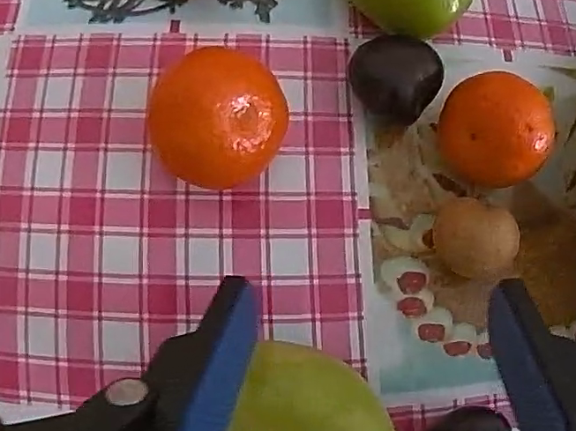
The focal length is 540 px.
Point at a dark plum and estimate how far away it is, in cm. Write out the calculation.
Position in the image: (396, 78)
Endpoints: (357, 47), (429, 105)
Size in the image = √((429 - 357)² + (105 - 47)²) = 92 px
True size ≈ 3.0 cm
Distance = focal length · true size / size in the image = 540 · 3.0 / 92 = 17.6 cm
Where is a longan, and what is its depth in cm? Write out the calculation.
Position in the image: (475, 237)
Endpoints: (432, 228), (517, 252)
Size in the image = √((517 - 432)² + (252 - 228)²) = 88 px
True size ≈ 2.7 cm
Distance = focal length · true size / size in the image = 540 · 2.7 / 88 = 16.6 cm
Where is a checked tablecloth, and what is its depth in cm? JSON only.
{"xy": [6, 143], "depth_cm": 15.3}
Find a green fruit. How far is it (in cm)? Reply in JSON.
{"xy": [315, 420], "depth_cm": 12.2}
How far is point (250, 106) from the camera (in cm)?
14.4
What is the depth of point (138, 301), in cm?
15.0
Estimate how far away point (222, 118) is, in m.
0.140
